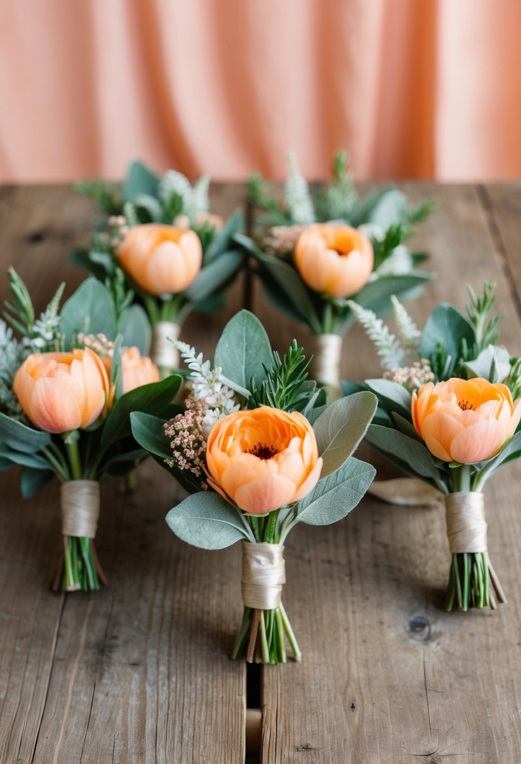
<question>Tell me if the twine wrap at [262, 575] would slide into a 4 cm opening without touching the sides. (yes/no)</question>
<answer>yes</answer>
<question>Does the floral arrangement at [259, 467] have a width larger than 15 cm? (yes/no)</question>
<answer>no</answer>
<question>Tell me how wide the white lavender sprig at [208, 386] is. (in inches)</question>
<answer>0.6 in</answer>
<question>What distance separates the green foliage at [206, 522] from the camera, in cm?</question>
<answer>49.4 cm</answer>
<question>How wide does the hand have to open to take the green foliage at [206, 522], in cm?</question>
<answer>2.4 cm</answer>
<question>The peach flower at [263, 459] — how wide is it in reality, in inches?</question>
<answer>1.8 in</answer>
